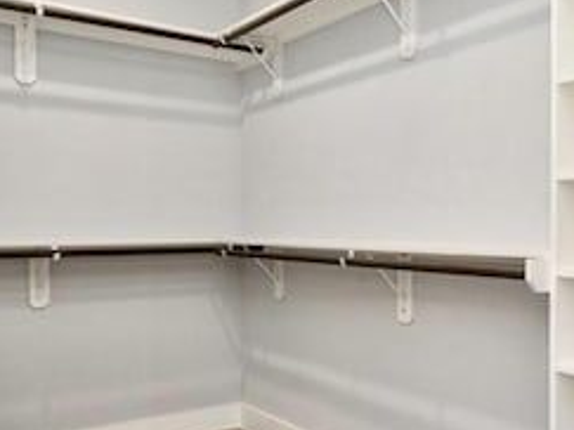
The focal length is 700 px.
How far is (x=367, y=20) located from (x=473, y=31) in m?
0.63

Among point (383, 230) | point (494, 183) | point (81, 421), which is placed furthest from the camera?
point (81, 421)

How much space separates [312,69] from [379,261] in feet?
3.75

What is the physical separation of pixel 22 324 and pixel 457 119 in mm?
2114

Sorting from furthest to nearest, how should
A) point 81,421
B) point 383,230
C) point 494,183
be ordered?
1. point 81,421
2. point 383,230
3. point 494,183

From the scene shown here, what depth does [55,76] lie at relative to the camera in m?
3.32

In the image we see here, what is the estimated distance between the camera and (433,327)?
2544 millimetres

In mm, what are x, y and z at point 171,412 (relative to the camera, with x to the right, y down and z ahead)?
(-560, 980, 3559)

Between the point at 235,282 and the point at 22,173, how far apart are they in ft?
3.82

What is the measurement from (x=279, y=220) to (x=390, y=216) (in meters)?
0.82

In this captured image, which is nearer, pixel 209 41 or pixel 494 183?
pixel 494 183

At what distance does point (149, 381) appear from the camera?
3.51 m

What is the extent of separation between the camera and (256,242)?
11.1ft

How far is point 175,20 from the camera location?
3.62m

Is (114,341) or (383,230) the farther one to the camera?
(114,341)

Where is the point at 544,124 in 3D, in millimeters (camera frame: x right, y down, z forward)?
(792, -279, 2084)

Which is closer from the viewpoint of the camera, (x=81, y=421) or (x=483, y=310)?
(x=483, y=310)

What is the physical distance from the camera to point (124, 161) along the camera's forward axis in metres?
3.46

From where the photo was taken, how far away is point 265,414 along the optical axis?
11.6ft

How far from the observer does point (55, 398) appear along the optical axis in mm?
3309

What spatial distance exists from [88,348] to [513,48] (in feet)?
7.65

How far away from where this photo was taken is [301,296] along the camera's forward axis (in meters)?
3.30

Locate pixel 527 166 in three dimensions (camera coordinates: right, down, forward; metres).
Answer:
(0.76, -0.15, 2.15)
